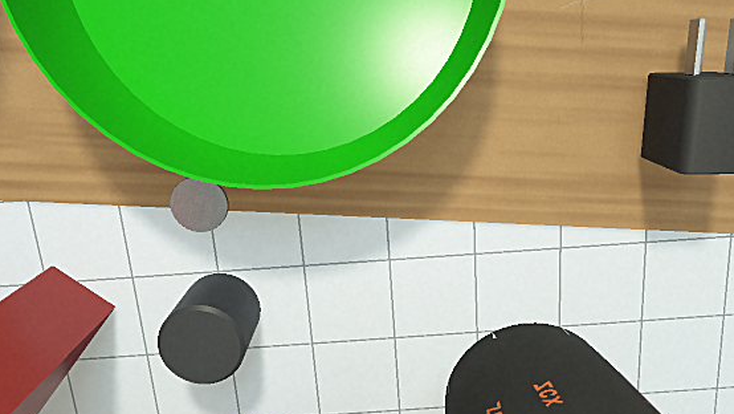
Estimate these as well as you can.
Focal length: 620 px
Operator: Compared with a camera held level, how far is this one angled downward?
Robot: 75 degrees
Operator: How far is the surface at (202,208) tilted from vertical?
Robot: 90 degrees
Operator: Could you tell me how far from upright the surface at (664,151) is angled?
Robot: 0 degrees
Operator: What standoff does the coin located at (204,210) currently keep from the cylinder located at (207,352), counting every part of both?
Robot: 17 mm
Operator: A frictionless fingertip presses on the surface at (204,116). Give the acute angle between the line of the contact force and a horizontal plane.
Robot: 90 degrees
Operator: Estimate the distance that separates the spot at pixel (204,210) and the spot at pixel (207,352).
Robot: 51 mm
